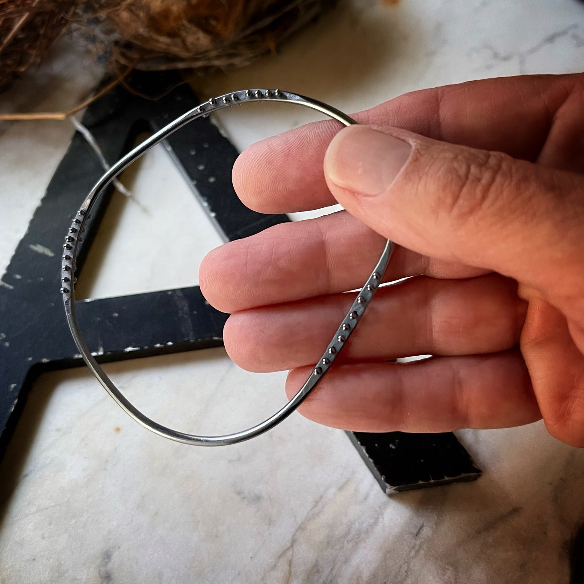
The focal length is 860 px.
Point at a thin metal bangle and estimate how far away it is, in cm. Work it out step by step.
Location: (113, 174)
Edge pixels: (207, 445), (221, 95)
Size in the image = sqrt((221 - 207)^2 + (445 - 95)^2) = 350 px
Actual size ≈ 6.8 cm
Depth = focal length * actual size / size in the image = 860 * 6.8 / 350 = 16.7 cm
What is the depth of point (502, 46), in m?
0.226
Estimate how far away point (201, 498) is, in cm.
17.1
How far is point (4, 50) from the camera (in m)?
0.211
